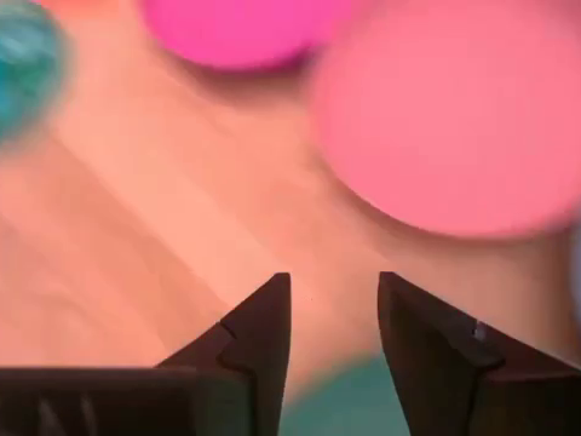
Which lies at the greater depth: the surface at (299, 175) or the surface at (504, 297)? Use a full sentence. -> Of the pair the surface at (299, 175) and the surface at (504, 297), the one farther out is the surface at (299, 175).
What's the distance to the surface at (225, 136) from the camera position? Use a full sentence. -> The surface at (225, 136) appears at a camera distance of 302 millimetres.
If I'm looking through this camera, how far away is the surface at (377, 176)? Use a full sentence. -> The surface at (377, 176) sits 266 millimetres from the camera.
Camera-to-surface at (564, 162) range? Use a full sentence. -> The camera's distance to the surface at (564, 162) comes out to 245 millimetres.
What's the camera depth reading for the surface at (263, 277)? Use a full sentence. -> The depth of the surface at (263, 277) is 266 millimetres.
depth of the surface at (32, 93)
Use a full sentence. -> Looking through the camera, the surface at (32, 93) is about 349 millimetres away.
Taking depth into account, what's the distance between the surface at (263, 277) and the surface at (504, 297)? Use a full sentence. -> distance from the surface at (263, 277) to the surface at (504, 297) is roughly 151 millimetres
